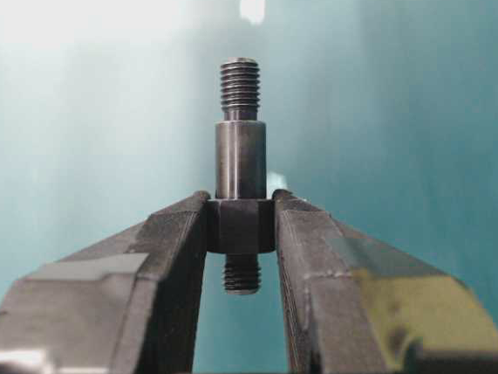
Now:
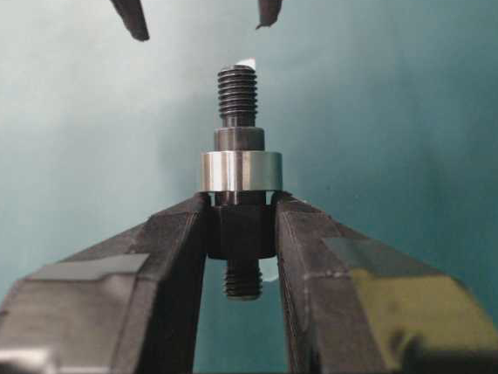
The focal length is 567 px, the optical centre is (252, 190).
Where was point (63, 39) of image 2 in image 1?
out of view
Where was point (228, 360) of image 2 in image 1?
hidden
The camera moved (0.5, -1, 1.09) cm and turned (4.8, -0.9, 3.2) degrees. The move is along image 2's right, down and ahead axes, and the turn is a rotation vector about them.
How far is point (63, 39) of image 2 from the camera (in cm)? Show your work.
Same point in image 1: out of view, so can't triangulate
Estimated depth ≈ 29.0 cm
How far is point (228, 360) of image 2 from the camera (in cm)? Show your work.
Same point in image 1: hidden, so can't triangulate
Estimated depth ≈ 20.7 cm
